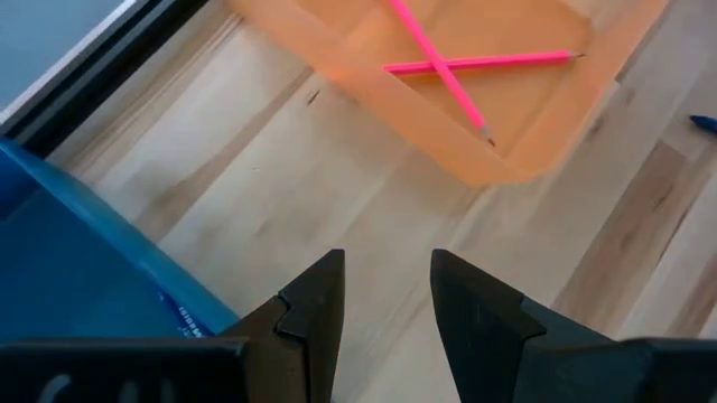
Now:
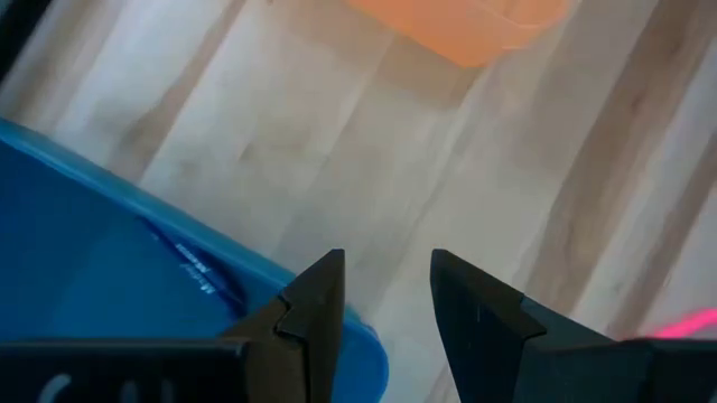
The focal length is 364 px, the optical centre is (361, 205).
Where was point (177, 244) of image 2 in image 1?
[180, 307]
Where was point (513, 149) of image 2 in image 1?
[509, 265]
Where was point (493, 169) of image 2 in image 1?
hidden
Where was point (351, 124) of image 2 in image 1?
[361, 220]
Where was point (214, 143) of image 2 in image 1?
[235, 218]
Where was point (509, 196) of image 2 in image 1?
hidden
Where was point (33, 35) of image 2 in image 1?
[104, 103]
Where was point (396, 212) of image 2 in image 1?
[390, 308]
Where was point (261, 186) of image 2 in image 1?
[269, 263]
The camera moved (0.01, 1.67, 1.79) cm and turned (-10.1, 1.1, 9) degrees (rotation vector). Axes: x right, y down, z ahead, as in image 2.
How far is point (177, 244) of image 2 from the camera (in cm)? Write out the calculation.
Same point in image 1: (180, 307)
Lens distortion: small
With the camera's turn undone = (180, 307) rotated by (10.1, -1.1, -9) degrees = (191, 268)
Disparity in y = 268 − 244 = 24 px
Pixels from centre = 268 − 205 = 63 px
Depth = (focal length × move down − pixels from centre × move ahead) / disparity = (364 × 1.67 − 63 × 1.79) / 24 = (607.88 − 112.77) / 24 = 495.11 / 24 = 20.6 cm
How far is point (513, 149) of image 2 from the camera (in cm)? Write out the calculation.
Same point in image 1: (509, 265)
Lens distortion: small
With the camera's turn undone = (509, 265) rotated by (10.1, -1.1, -9) degrees = (502, 177)
Disparity in y = 177 − 149 = 28 px
Pixels from centre = 177 − 205 = -28 px
Depth = (focal length × move down − pixels from centre × move ahead) / disparity = (364 × 1.67 − (-28) × 1.79) / 28 = (607.88 − (-50.12)) / 28 = 658 / 28 = 23.5 cm
